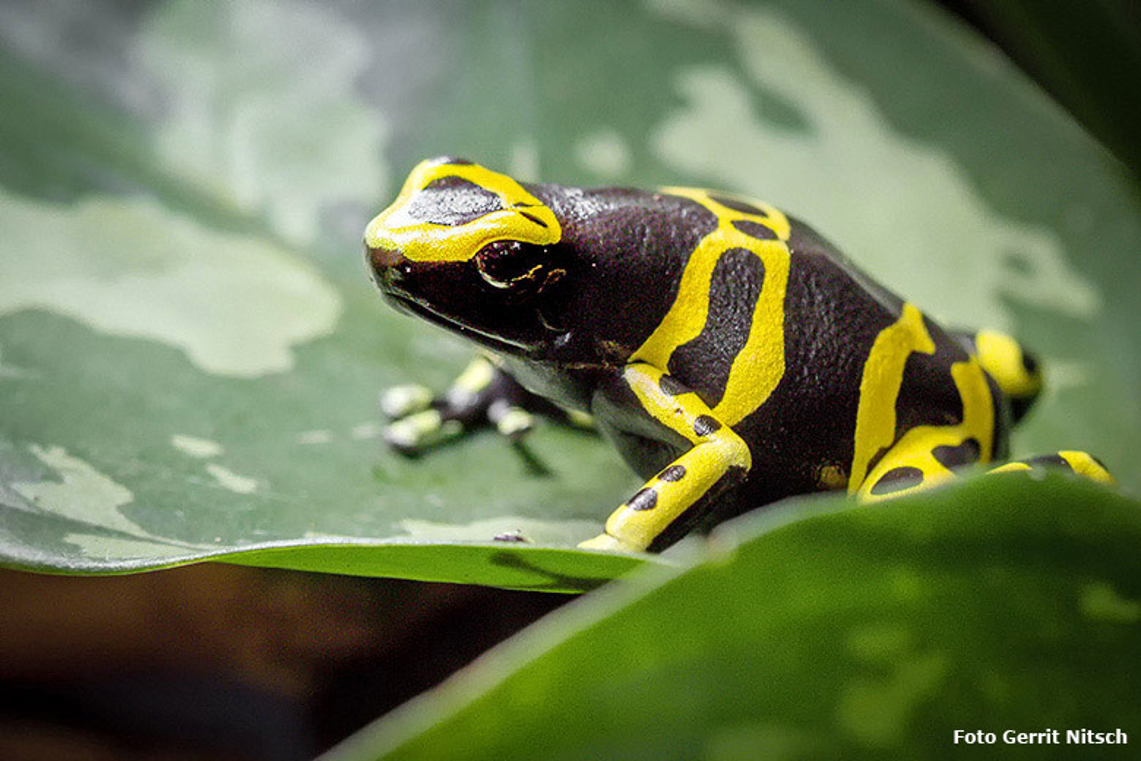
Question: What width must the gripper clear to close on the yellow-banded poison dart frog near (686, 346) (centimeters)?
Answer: 1.8 cm.

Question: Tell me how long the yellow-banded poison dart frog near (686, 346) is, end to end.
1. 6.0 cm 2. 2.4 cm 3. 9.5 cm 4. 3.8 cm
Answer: 4.

